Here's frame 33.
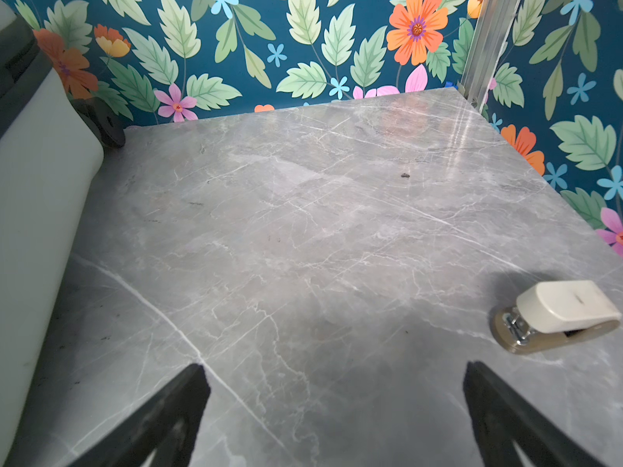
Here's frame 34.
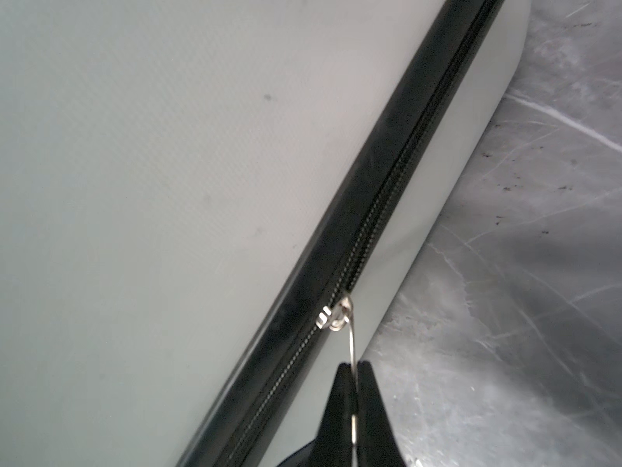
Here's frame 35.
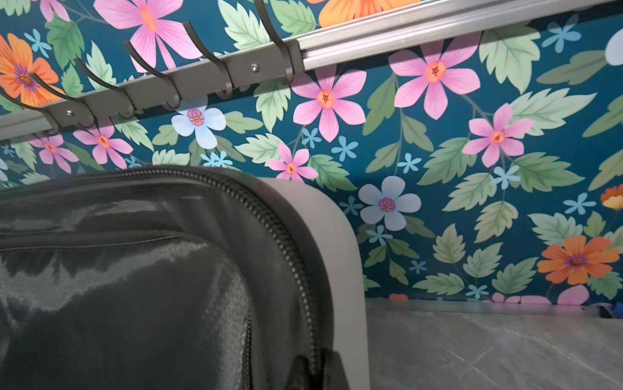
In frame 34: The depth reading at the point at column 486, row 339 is 138 millimetres.
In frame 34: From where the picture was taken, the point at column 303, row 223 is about 80 millimetres away.
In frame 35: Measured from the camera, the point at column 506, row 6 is 255 millimetres away.
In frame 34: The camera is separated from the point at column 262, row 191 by 68 millimetres.
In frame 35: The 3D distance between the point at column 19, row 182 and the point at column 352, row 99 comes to 726 millimetres.
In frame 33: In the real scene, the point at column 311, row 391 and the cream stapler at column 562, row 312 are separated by 147 millimetres, point to point.
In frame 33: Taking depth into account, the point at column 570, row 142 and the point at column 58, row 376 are 505 millimetres apart.
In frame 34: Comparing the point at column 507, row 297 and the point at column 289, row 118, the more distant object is the point at column 507, row 297.
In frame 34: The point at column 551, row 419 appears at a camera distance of 112 millimetres.
